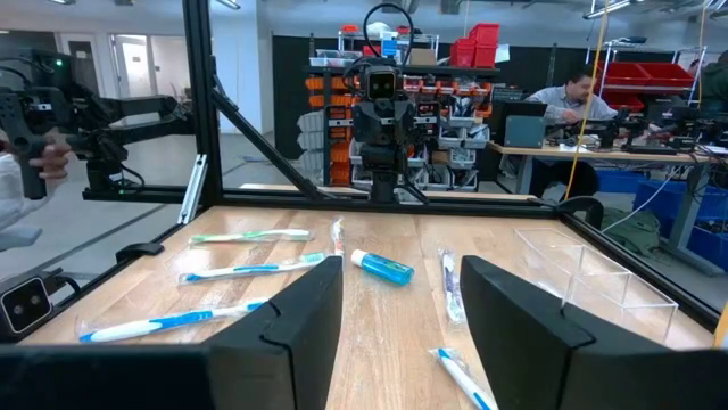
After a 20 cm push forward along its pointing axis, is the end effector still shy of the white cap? Yes.
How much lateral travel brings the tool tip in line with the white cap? 2.3 cm left.
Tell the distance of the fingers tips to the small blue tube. 40.1 cm.
